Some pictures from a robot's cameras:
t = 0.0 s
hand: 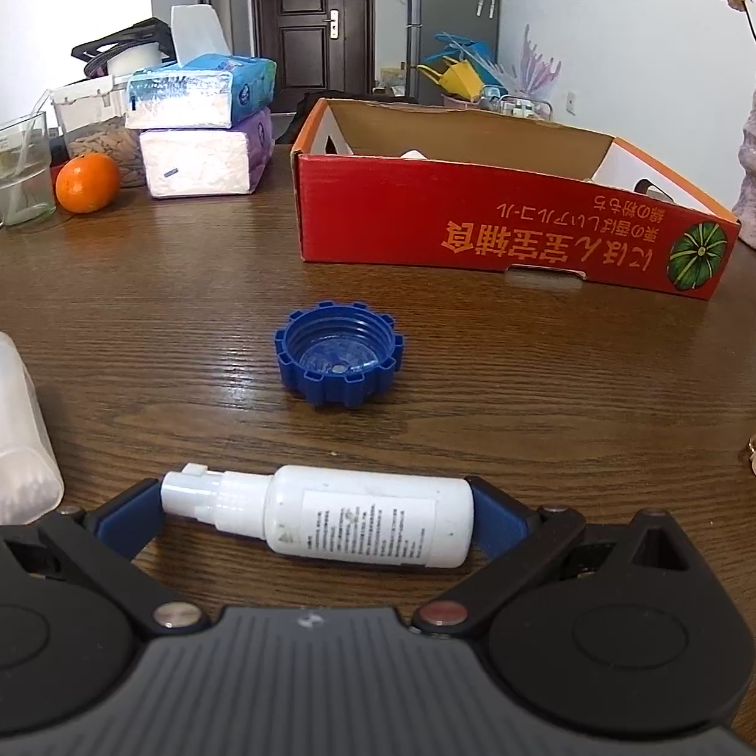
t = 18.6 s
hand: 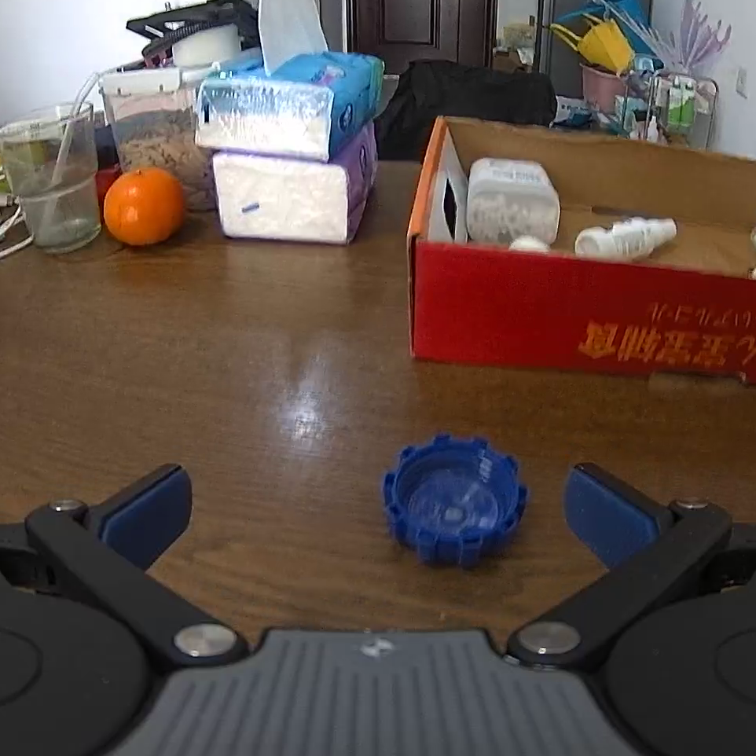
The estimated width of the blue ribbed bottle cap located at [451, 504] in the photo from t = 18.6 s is 5.4 cm.
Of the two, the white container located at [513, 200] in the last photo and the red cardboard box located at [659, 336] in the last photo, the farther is the white container.
